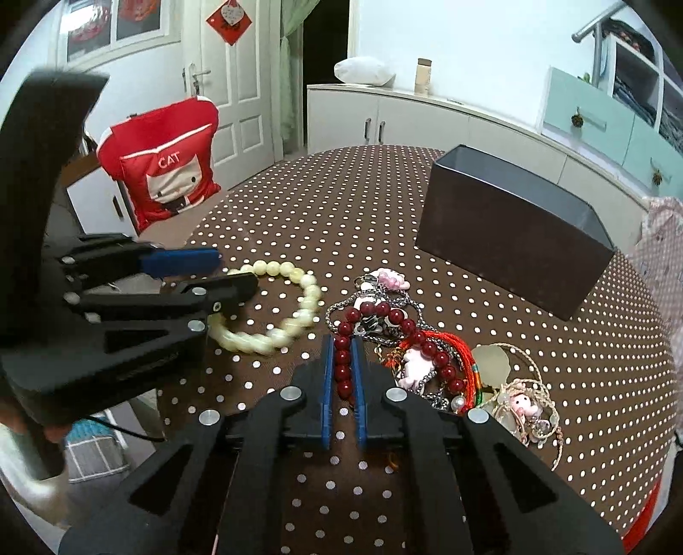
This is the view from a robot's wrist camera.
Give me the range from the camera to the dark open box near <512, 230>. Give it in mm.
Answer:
140 mm
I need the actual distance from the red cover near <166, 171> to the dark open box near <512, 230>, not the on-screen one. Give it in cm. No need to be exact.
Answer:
92 cm
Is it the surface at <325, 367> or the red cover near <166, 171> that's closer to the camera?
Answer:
the surface at <325, 367>
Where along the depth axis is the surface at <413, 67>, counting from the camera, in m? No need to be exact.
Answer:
1.06 m
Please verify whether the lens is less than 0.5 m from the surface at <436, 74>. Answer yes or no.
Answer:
no
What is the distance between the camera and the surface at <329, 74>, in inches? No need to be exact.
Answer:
70 in
